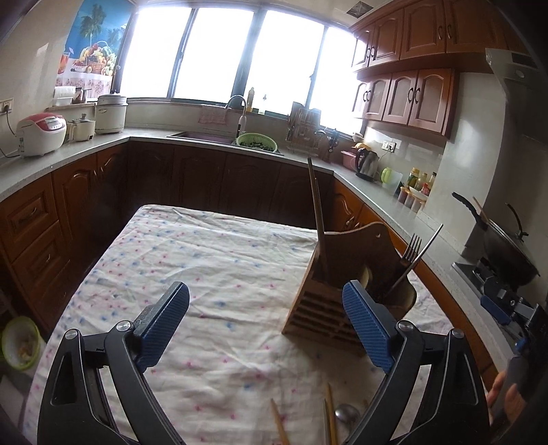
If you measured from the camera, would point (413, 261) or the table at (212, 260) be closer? point (413, 261)
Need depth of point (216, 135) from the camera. about 168.8 centimeters
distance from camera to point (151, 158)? about 122.2 centimeters
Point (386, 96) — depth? about 113.3 centimeters
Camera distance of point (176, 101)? about 165.0 centimeters
